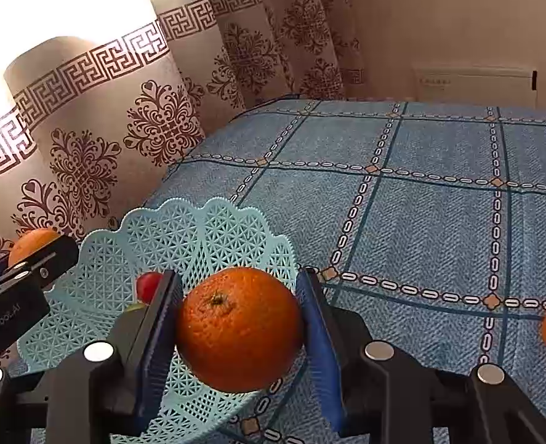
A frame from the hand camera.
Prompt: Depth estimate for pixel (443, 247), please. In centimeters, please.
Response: Around 28.5 centimeters

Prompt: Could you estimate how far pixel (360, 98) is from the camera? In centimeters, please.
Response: Around 122.8 centimeters

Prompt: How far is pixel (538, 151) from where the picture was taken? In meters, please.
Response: Around 0.330 meters

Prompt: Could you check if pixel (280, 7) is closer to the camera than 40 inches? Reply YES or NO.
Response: YES

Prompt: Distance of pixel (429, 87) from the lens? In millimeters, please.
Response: Around 1123 millimeters

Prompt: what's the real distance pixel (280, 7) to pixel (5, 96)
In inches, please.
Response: Around 25.6 inches

